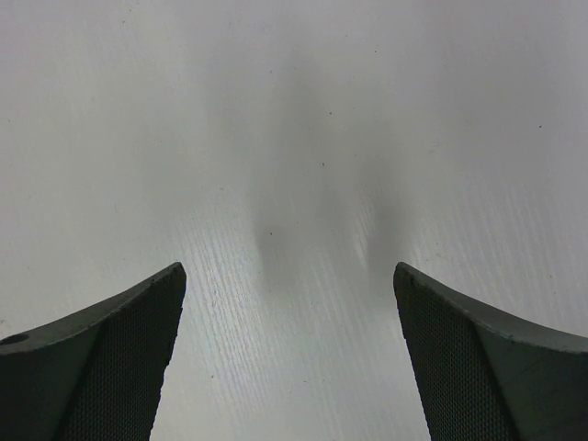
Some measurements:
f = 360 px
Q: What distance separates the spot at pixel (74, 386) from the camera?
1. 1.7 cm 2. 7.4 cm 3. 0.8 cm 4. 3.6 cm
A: 2
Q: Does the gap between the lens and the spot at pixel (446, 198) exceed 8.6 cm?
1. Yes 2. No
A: 1
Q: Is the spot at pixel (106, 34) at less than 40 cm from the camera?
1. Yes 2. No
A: 1
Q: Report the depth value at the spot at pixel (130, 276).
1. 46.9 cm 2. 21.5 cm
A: 2
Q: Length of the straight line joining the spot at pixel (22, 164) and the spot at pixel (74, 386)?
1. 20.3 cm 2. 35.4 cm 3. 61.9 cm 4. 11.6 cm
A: 1
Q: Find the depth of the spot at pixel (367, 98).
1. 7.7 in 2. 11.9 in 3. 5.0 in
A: 1
